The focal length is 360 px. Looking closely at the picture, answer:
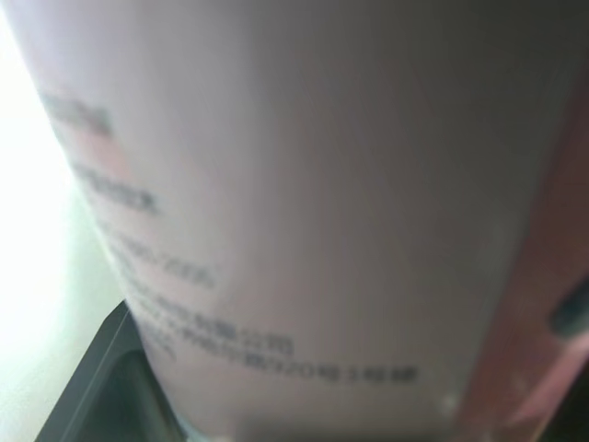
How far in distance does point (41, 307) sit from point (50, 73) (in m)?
0.089

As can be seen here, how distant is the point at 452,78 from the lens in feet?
0.133

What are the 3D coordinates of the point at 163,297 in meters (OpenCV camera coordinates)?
(-0.021, 0.012, 0.057)

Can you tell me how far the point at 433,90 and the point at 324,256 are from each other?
0.023 metres

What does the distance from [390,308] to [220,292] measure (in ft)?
0.077

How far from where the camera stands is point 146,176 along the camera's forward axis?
5.3 cm

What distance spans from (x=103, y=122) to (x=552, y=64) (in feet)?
0.199

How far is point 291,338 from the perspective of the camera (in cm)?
4.9

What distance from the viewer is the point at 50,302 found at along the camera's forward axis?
118 millimetres

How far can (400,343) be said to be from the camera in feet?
0.154

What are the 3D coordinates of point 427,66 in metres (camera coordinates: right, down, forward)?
(0.015, -0.017, 0.040)

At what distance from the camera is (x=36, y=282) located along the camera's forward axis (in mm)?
121

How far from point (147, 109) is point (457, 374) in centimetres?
5.6

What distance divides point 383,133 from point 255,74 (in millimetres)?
17

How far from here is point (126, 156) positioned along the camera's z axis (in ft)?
0.178

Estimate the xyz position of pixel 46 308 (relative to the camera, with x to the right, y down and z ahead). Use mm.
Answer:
(-82, 29, 118)

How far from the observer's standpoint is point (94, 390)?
0.158 feet

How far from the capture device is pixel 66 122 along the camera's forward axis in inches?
2.49
